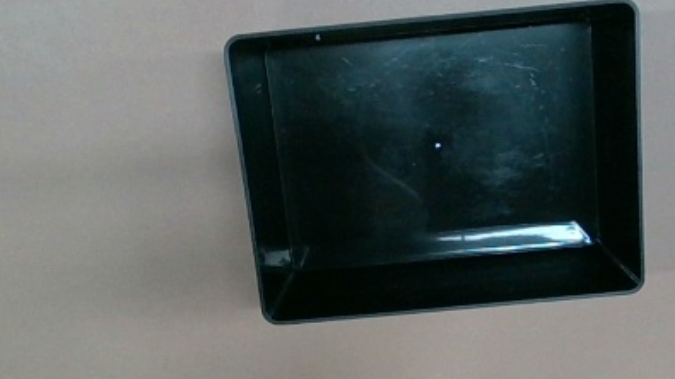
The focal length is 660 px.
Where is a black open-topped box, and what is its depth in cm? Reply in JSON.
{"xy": [438, 164], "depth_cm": 63.2}
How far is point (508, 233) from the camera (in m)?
0.645
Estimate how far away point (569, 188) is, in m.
0.636
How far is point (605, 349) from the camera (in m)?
0.668
